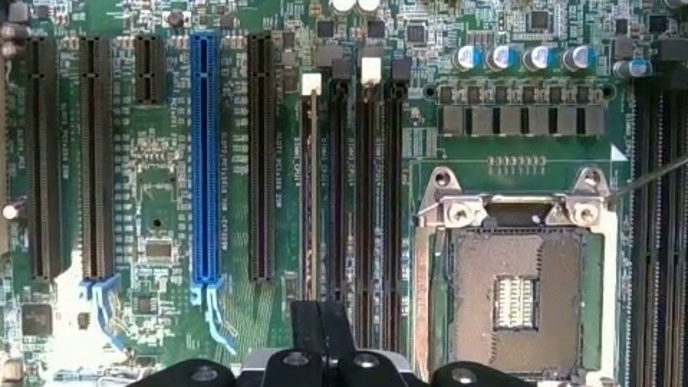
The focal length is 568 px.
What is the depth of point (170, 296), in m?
0.21
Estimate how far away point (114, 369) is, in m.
0.22
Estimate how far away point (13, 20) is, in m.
0.21
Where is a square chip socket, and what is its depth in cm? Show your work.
Pixel: (520, 299)
Edge pixels: (427, 278), (617, 279)
Size in the image = sqrt((617 - 427)**2 + (279 - 278)**2) = 190 px
Actual size ~ 7.2 cm
Depth = focal length * actual size / size in the image = 568 * 7.2 / 190 = 21.5 cm
